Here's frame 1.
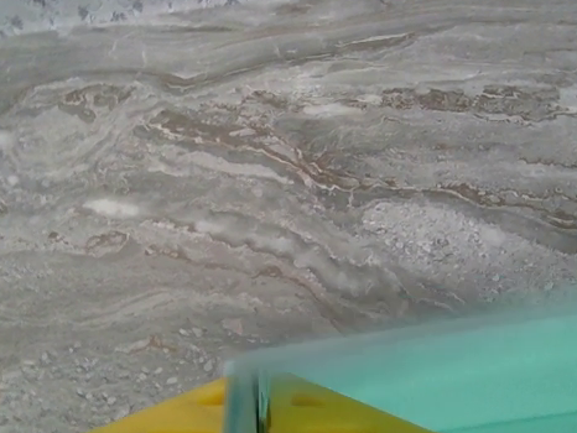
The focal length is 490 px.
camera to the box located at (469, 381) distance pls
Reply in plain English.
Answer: Its depth is about 0.173 meters.
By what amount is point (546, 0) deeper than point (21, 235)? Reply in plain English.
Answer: 0.211 meters, approximately.
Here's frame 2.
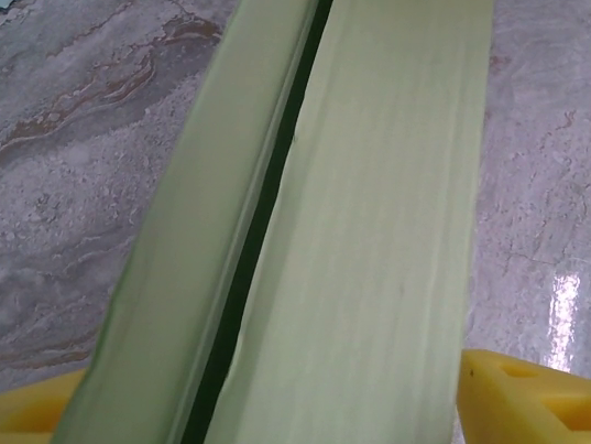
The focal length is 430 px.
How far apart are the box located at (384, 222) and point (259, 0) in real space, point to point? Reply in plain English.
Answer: Roughly 0.058 meters in a straight line.
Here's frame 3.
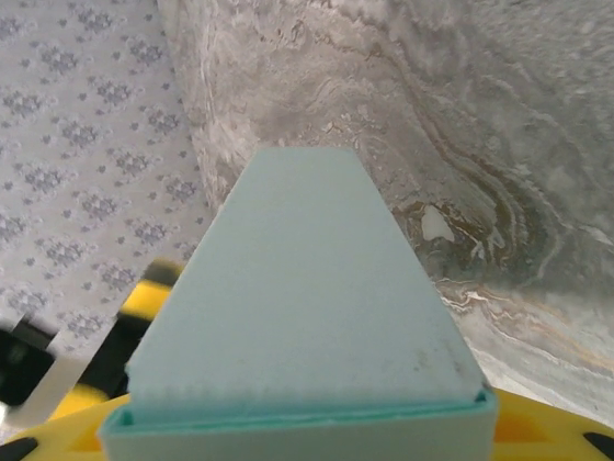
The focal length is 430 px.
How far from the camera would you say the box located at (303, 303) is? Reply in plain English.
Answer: Depth: 0.067 meters.
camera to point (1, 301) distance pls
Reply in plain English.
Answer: Looks like 0.619 meters.
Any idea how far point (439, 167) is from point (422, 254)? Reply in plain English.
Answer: My estimate is 0.049 meters.
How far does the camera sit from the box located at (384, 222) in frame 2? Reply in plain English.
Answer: Roughly 0.081 meters.
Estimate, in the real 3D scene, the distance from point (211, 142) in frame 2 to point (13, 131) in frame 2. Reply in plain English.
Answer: Roughly 0.191 meters.
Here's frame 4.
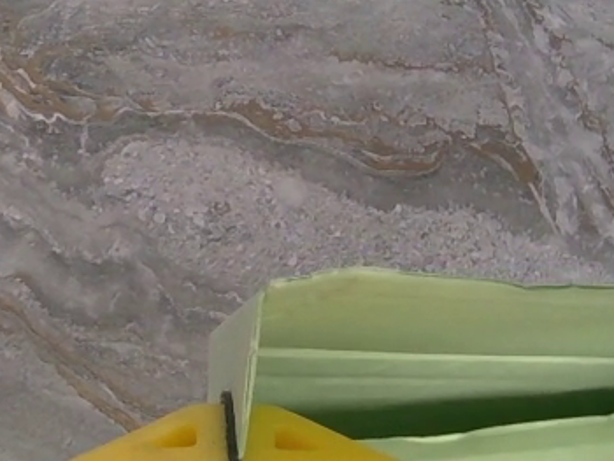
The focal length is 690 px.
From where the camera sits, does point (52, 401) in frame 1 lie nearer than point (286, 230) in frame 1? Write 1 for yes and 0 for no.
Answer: 1
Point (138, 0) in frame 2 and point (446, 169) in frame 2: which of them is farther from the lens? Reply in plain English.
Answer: Point (138, 0) in frame 2, it's more distant.
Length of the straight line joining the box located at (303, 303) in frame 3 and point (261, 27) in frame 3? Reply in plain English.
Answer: Somewhere around 0.313 meters.
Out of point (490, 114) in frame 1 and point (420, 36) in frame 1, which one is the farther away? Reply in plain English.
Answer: Point (420, 36) in frame 1, it's more distant.
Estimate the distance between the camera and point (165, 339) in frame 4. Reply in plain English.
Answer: Roughly 0.204 meters.
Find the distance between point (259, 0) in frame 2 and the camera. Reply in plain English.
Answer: Around 0.097 meters.
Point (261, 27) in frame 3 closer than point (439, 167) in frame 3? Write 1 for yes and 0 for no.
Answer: 0
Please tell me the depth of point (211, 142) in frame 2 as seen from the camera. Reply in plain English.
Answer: About 0.083 meters.
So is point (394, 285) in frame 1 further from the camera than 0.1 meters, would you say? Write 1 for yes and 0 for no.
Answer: 1
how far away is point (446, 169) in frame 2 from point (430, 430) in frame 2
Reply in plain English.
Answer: 0.047 meters
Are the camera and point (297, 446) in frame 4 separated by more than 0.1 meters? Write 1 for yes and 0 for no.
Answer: 0
